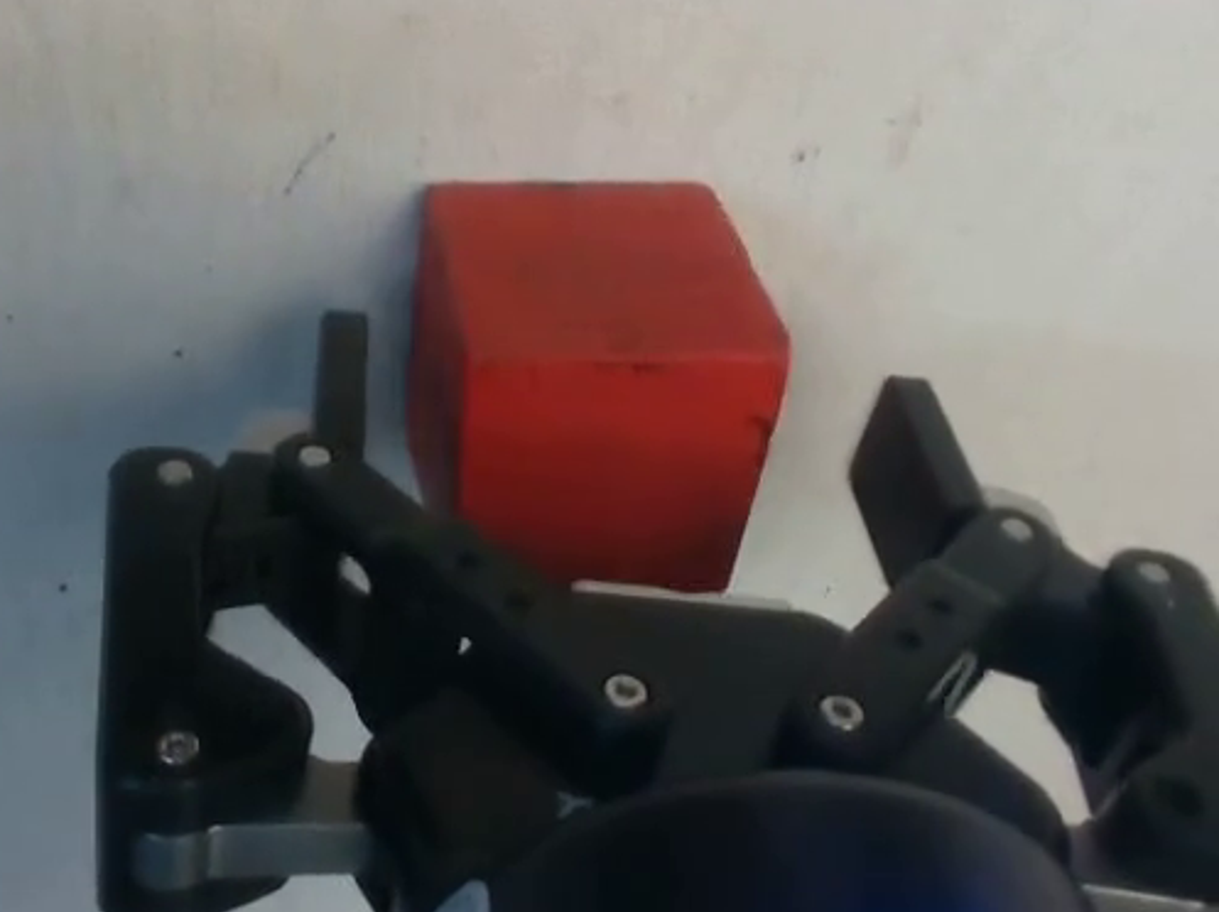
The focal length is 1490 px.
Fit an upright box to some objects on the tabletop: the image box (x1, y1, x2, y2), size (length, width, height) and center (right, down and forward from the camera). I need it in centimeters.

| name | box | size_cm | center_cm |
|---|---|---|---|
| red cube | [410, 184, 790, 591] | [4.9, 4.5, 5.1] | [-0.7, -1.3, 24.6] |

